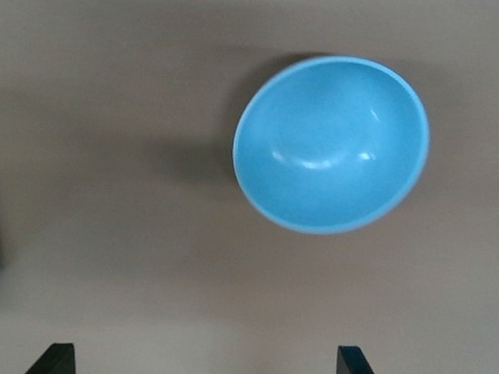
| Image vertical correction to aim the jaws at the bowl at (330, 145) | Up |
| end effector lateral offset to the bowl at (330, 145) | 8.5 centimeters to the right |
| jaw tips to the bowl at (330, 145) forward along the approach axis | 19.5 centimeters |
